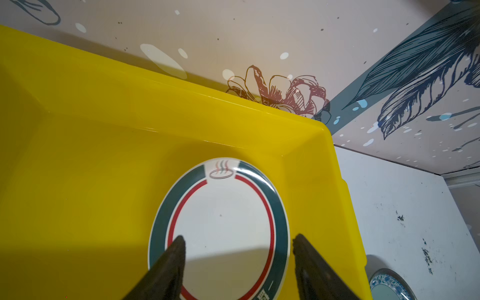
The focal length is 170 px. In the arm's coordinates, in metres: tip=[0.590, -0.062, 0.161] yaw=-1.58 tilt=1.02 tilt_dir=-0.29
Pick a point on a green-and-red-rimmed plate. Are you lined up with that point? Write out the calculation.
Green-and-red-rimmed plate: at (223, 215)
Where the gripper would land, going straight down: (194, 243)
Error right in the image ≈ 0.033 m
Error up in the image ≈ 0.028 m
Image right, in the arm's axes = (cos(yaw), sin(yaw)) = (cos(-1.58), sin(-1.58)) = (-0.009, -1.000)
Image up, in the arm's axes = (-sin(yaw), cos(yaw)) = (1.000, -0.009)
Move = error right × image right + error up × image up = 0.033 × (-0.009, -1.000) + 0.028 × (1.000, -0.009) = (0.028, -0.033) m
New position = tip + move = (0.590, -0.062) + (0.028, -0.033) = (0.618, -0.095) m
Length of the move = √(0.028² + (-0.033)²) = 0.043 m
Lined up (within 0.02 m)? 0.043 ≥ 0.02, so no
